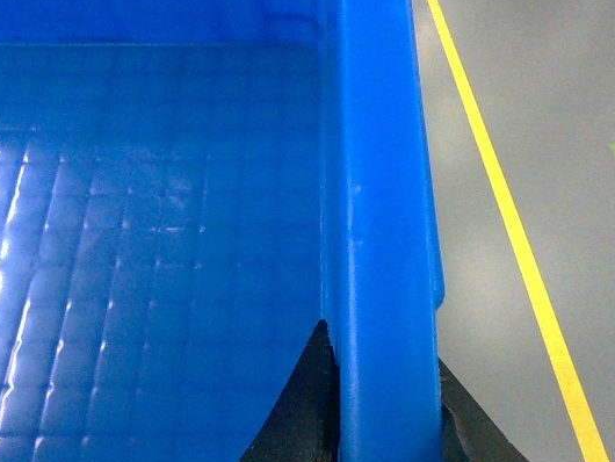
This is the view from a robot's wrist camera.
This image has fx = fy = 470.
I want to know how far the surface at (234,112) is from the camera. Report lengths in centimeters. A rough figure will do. 28 cm
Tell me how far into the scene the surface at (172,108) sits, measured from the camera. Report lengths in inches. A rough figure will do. 11 in
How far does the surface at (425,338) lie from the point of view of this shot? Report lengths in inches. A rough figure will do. 3 in
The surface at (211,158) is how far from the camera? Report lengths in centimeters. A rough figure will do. 27 cm
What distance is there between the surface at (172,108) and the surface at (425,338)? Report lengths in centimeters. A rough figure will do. 25 cm
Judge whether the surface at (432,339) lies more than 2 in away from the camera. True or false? True
